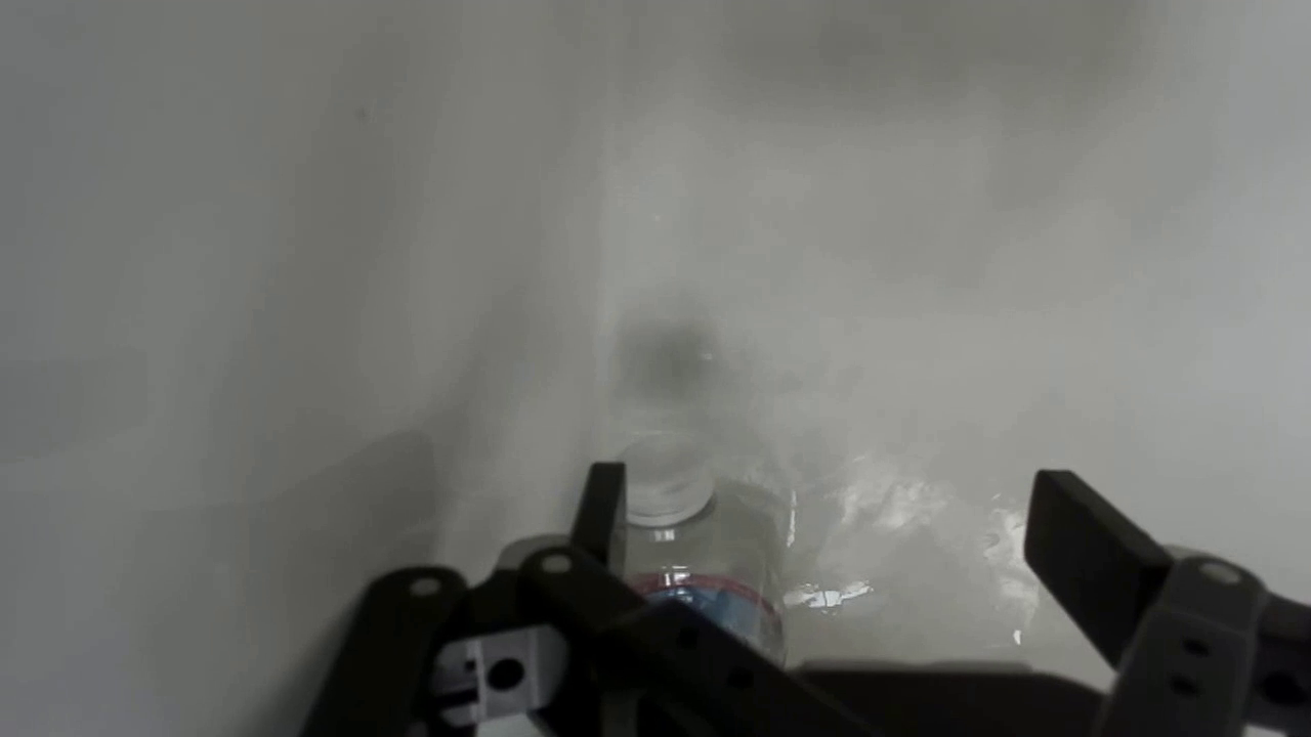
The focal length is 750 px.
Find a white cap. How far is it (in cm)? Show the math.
Pixel: (671, 482)
Edges: (662, 433), (673, 524)
Size in the image = √((673 − 662)² + (524 − 433)²) = 92 px
Physical size ≈ 2.8 cm
Distance = focal length × physical size / size in the image = 750 × 2.8 / 92 = 22.8 cm
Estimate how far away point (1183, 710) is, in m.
0.073
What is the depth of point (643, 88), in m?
0.194
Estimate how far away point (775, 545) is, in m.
0.241
